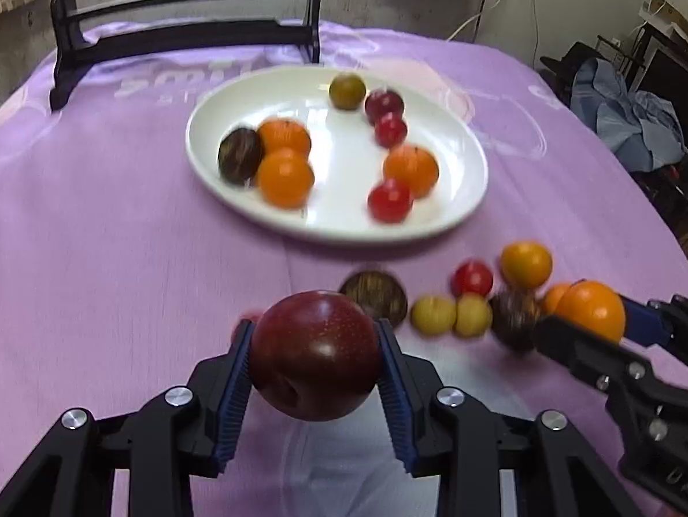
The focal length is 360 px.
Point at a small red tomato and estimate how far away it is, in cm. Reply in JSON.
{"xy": [391, 199], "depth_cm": 23.7}
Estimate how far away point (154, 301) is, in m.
0.204
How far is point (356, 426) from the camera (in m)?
0.170
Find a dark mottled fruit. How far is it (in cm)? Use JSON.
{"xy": [313, 361], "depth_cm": 9.1}
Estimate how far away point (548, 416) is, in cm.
6.5
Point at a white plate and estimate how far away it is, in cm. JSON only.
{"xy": [346, 157], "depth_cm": 30.3}
